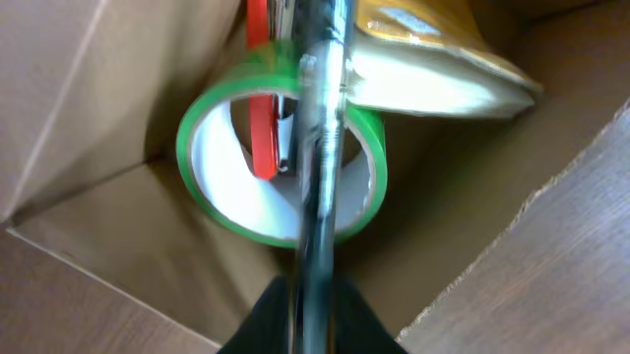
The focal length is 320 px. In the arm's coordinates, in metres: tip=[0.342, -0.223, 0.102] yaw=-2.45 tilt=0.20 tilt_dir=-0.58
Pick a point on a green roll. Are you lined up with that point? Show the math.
Green roll: at (250, 203)
Going straight down, the gripper lands at: (313, 290)
Error right in the image ~ -0.038 m
Error up in the image ~ 0.000 m
Image right, in the arm's axes = (cos(yaw), sin(yaw)) = (cos(-2.45), sin(-2.45)) = (-0.770, -0.638)
Image up, in the arm's axes = (-sin(yaw), cos(yaw)) = (0.638, -0.770)
Move = error right * image right + error up * image up = -0.038 * (-0.770, -0.638) + 0.000 * (0.638, -0.770) = (0.029, 0.024) m
Goal = tip + move = (0.342, -0.223) + (0.029, 0.024) = (0.371, -0.199) m
Length of the move = sqrt(0.029**2 + 0.024**2) = 0.038 m
Lined up (within 0.02 m)? 0.038 >= 0.02, so no
